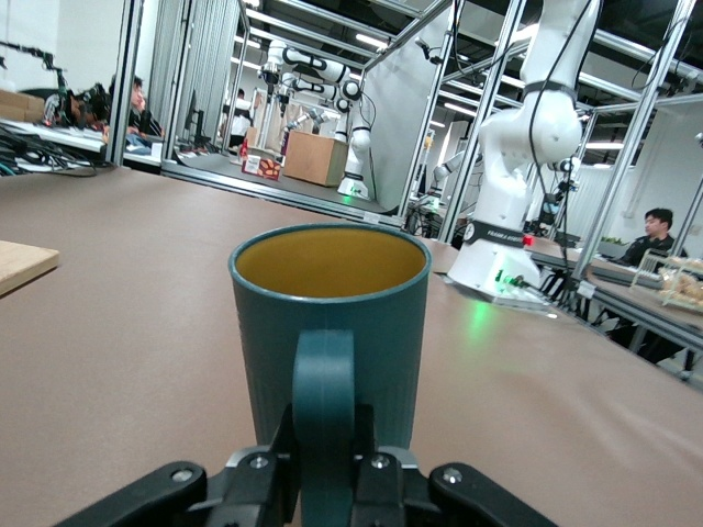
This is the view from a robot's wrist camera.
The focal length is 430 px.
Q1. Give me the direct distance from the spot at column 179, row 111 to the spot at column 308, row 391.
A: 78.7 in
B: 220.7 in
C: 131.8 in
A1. A: 78.7 in

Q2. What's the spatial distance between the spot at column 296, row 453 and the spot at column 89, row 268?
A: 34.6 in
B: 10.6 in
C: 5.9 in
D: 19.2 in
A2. D: 19.2 in

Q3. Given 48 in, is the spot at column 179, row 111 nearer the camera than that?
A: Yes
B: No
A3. B: No

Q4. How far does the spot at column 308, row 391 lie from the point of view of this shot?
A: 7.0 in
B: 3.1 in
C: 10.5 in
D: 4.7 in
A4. D: 4.7 in

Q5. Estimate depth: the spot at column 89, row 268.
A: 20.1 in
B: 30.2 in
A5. A: 20.1 in

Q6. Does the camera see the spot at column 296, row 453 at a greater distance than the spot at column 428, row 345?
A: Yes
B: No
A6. B: No

